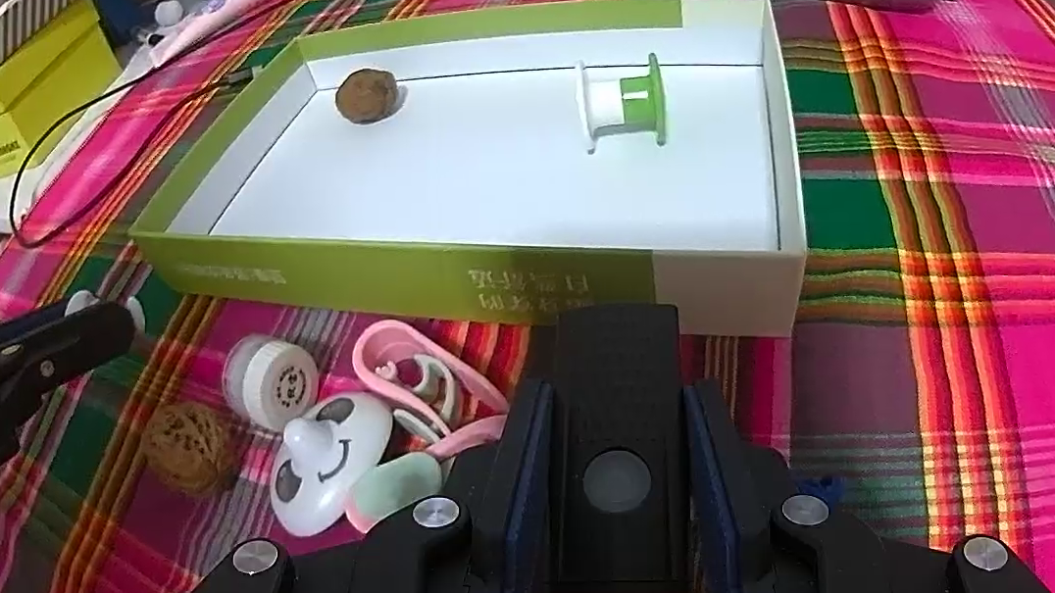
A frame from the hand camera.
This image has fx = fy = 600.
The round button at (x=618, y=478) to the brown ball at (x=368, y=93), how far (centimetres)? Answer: 21.2
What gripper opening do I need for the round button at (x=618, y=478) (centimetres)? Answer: 1.2
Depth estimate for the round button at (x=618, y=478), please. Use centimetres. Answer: 10.4
